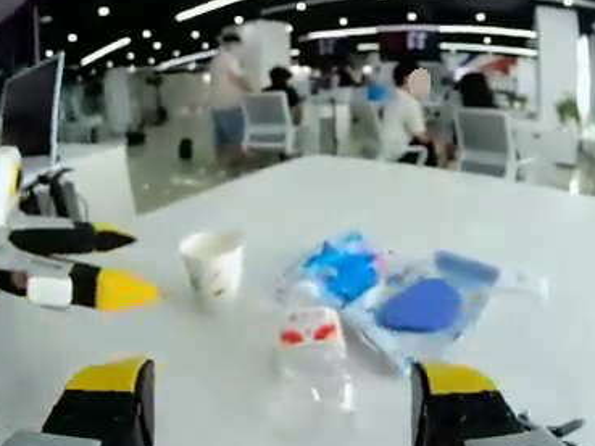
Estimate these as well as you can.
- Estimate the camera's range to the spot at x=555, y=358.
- Somewhere near 25.5 centimetres.
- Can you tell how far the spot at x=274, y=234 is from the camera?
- I'd estimate 57.7 centimetres.
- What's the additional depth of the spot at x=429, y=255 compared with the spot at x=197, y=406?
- Looks like 23.4 centimetres.
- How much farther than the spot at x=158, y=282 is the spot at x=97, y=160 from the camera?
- Depth difference is 128.4 centimetres.
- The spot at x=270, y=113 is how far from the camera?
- 277.2 centimetres from the camera.
